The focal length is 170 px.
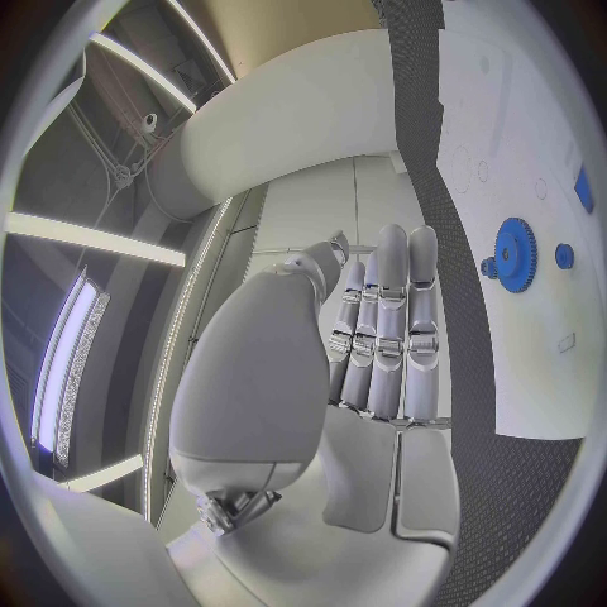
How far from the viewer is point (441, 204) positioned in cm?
27.1

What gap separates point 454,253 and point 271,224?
1.342 m

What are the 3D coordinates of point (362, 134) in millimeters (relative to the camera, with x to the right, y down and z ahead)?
(400, -986, 971)

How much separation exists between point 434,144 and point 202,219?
219.2 cm

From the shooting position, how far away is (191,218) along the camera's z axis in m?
1.727

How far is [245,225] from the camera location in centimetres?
206.5

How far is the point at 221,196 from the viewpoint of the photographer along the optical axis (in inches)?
59.05

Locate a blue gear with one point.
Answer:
(514,253)

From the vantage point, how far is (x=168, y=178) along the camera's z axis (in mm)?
1178

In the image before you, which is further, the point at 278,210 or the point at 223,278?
the point at 223,278

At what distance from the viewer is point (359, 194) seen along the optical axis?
4.005 feet

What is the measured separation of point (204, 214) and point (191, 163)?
2.316 feet

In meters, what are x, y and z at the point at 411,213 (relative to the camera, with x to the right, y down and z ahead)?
(0.775, -0.544, 1.062)

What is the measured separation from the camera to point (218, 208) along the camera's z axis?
173.0cm

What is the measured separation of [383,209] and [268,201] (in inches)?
39.77

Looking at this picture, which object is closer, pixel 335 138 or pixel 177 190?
pixel 335 138

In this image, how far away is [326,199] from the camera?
1.284 metres

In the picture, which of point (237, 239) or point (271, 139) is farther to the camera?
point (237, 239)
